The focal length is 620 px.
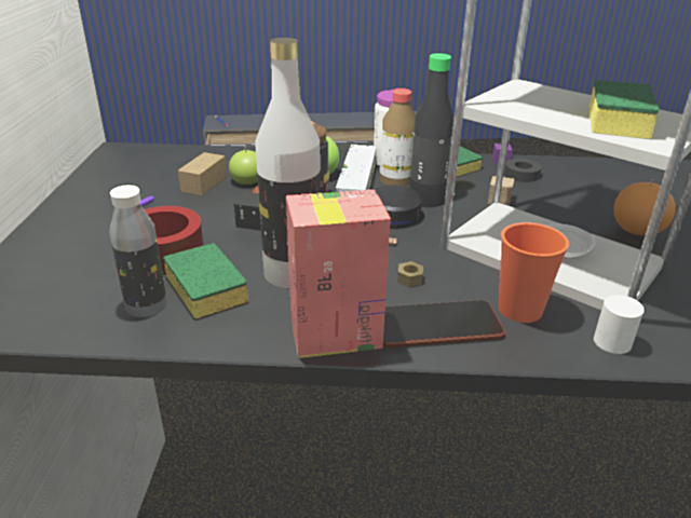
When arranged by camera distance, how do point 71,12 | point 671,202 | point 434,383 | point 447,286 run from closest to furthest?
point 434,383
point 447,286
point 671,202
point 71,12

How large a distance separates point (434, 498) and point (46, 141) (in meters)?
1.179

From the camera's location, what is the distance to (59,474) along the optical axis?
3.593ft

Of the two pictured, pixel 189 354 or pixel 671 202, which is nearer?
pixel 189 354

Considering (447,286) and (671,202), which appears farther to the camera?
(671,202)

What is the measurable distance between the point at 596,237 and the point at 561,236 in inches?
8.00

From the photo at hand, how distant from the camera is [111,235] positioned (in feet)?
2.291

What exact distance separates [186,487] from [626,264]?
1.200 metres

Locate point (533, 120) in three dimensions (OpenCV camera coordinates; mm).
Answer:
(224, -165, 742)

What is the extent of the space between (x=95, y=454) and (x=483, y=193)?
904 millimetres

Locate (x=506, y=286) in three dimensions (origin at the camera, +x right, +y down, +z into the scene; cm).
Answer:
(19.0, 3.2, 73.6)

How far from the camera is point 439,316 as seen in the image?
0.746 m

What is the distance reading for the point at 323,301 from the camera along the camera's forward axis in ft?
2.153

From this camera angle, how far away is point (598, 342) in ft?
2.345

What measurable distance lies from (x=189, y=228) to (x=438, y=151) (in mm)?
391

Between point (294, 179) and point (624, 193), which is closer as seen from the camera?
point (294, 179)

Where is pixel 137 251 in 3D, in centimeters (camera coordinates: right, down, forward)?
(-23.4, -0.8, 70.3)

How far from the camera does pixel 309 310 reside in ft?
2.161

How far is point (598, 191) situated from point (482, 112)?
400 mm

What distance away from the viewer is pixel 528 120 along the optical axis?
741mm

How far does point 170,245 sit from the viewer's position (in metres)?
0.808

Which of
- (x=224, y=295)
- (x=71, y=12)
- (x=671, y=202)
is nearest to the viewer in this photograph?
(x=224, y=295)

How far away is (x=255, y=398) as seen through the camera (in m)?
1.823
